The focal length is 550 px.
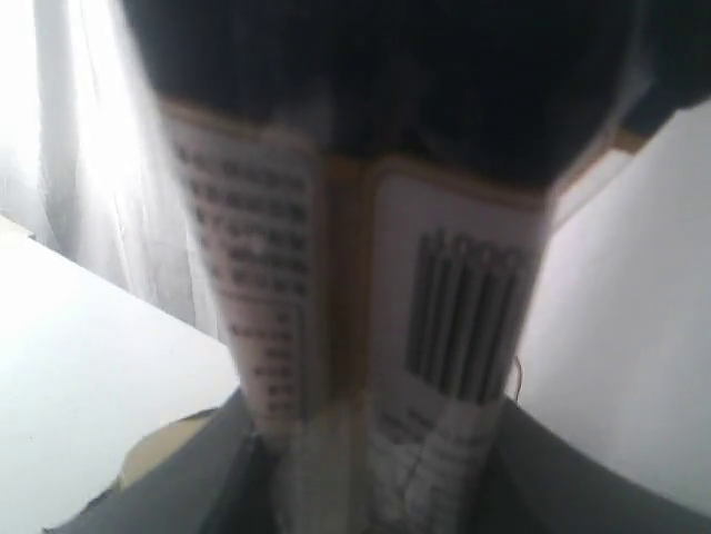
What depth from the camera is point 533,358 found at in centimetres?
62.2

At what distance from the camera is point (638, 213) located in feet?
1.65

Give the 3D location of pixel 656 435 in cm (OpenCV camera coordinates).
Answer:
(29.7, 17.8, 56.9)

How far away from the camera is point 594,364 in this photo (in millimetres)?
580

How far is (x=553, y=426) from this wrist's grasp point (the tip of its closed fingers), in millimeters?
584

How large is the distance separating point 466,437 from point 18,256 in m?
1.20

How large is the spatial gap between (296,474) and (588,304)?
0.54 meters

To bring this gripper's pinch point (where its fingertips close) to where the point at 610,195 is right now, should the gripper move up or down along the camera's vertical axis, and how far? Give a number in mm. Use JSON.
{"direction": "up", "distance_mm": 92}

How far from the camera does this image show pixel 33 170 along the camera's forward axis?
125.7cm

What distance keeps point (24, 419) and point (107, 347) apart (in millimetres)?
161

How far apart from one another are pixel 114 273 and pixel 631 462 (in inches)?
41.22

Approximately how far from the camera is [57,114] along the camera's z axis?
1104 mm

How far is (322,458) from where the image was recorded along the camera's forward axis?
0.08m

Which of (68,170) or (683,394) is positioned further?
(68,170)

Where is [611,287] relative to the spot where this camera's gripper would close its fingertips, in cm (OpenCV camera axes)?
(24.0, -0.6, 41.9)

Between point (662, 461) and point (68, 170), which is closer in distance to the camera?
point (662, 461)

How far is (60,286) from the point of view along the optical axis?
3.209 ft

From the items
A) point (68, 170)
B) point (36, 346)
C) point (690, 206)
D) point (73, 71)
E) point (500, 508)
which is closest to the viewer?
point (500, 508)

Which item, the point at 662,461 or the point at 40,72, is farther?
the point at 40,72

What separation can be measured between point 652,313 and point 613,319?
0.04 metres

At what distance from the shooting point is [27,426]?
2.235ft

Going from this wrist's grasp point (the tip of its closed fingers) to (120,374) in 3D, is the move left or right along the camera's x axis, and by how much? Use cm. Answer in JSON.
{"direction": "left", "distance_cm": 34.0}

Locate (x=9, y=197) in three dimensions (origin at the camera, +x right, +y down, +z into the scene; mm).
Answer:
(-888, -156, 1393)

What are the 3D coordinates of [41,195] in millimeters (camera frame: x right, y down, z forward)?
(-741, -148, 1281)

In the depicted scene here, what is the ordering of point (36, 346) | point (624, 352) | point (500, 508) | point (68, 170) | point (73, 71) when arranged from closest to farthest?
point (500, 508)
point (624, 352)
point (36, 346)
point (73, 71)
point (68, 170)

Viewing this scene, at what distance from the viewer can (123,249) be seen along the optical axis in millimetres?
1148

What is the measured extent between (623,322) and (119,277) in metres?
1.02
